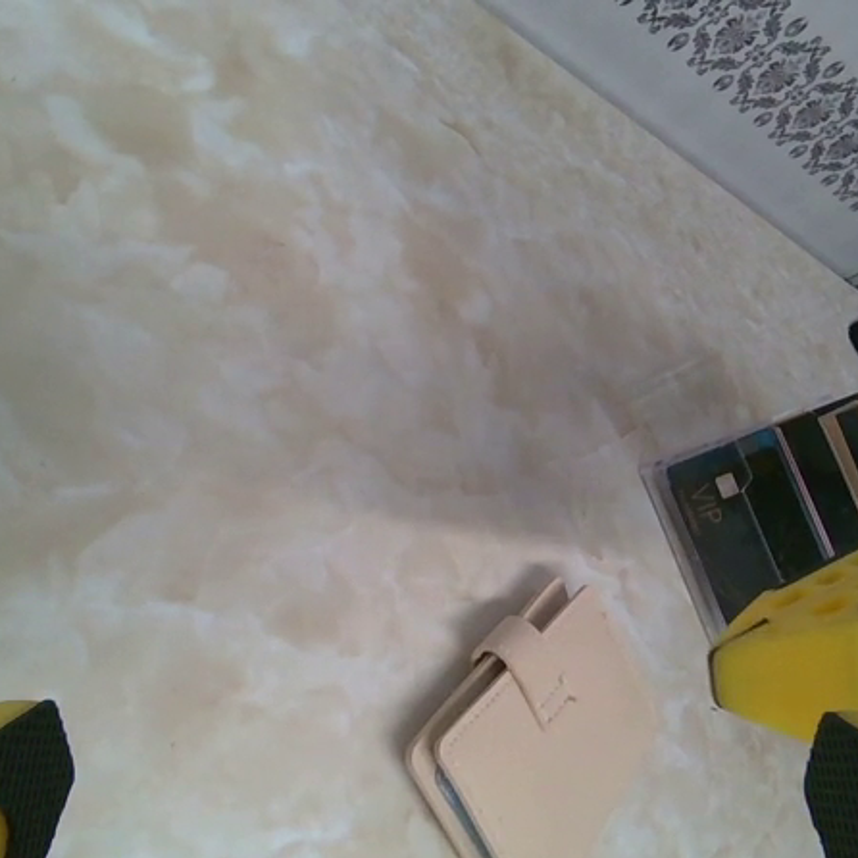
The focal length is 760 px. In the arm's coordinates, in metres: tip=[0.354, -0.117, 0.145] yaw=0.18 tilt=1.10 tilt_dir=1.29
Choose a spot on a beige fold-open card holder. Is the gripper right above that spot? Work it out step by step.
Beige fold-open card holder: pixel (524, 764)
Going straight down, the gripper lands at: (80, 793)
Error right in the picture ≈ 0.137 m
Error up in the picture ≈ 0.015 m
Picture right, in the arm's axes = (cos(yaw), sin(yaw)) = (cos(0.18), sin(0.18)) = (0.984, 0.179)
Picture up, in the arm's axes = (-sin(yaw), cos(yaw)) = (-0.179, 0.984)
Move = error right × picture right + error up × picture up = 0.137 × (0.984, 0.179) + 0.015 × (-0.179, 0.984) = (0.132, 0.039) m
Goal = tip + move = (0.354, -0.117) + (0.132, 0.039) = (0.486, -0.078) m
Length of the move = √(0.132² + 0.039²) = 0.138 m
Lined up (within 0.02 m)? 0.138 ≥ 0.02, so no
